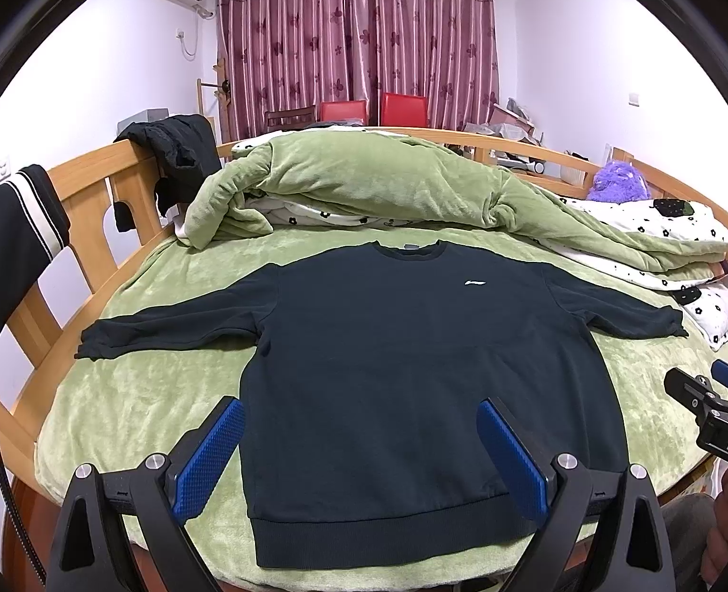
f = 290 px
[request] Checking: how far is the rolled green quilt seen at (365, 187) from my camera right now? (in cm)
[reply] 70.7 centimetres
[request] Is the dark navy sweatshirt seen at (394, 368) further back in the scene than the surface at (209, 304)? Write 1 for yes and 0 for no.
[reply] 0
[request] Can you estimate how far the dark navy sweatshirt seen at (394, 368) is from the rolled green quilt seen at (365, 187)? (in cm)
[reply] 49.7 centimetres
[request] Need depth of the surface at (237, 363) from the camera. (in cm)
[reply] 40.1 centimetres
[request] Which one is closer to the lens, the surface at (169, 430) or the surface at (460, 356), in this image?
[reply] The surface at (169, 430)
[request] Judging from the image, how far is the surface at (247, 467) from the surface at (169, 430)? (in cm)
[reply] 14.4 centimetres
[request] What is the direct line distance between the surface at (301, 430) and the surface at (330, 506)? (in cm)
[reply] 9.4 centimetres
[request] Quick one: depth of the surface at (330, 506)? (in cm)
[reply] 22.9 centimetres
